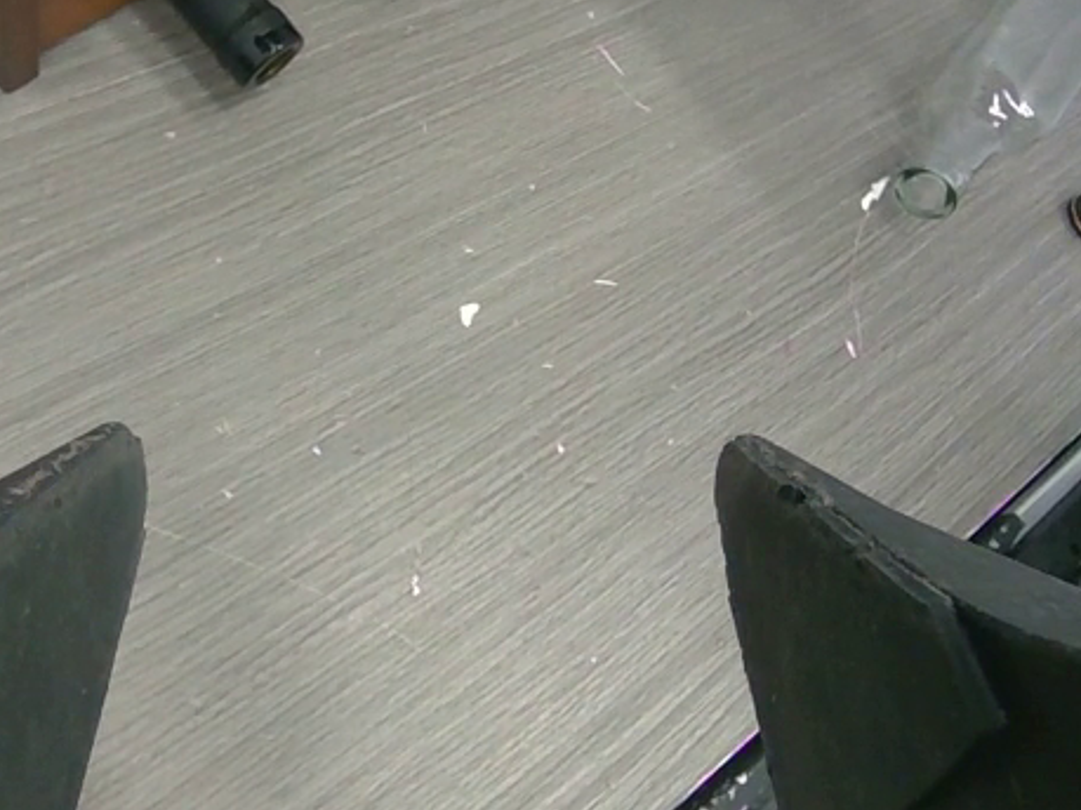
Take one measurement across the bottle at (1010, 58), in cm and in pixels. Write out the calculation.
Actual size ≈ 5.8 cm
Opposite edges: (975, 29), (1068, 105)
Size in pixels = √((1068 - 975)² + (105 - 29)²) = 120 px
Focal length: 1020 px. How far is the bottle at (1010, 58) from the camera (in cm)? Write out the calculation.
Depth = focal length · actual size / size in pixels = 1020 · 5.8 / 120 = 49.3 cm
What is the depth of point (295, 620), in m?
0.336
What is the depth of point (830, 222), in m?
0.481
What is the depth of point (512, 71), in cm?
44.6
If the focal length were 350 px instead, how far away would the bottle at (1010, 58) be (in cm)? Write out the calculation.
Depth = focal length · actual size / size in pixels = 350 · 5.8 / 120 = 16.9 cm
